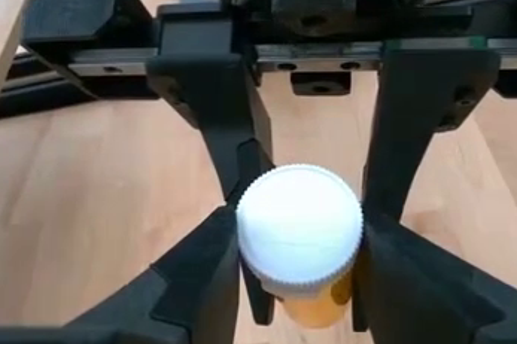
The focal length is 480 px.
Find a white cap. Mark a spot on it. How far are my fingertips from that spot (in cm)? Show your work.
Where the fingertips would meet: at (295, 236), depth ≈ 11.0 cm
White cap: at (298, 206), depth ≈ 9.7 cm
Ahead = object depth - fingertip depth = 9.7 - 11.0 = -1.3 cm
Right of the fingertips ≈ -0.1 cm
Down from the fingertips ≈ -0.8 cm
Distance = √(ahead² + right² + down²) = √((-1.3)² + (-0.1)² + (-0.8)²) = 1.5 cm
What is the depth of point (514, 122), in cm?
38.5
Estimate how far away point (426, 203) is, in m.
0.356
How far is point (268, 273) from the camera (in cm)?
9.2
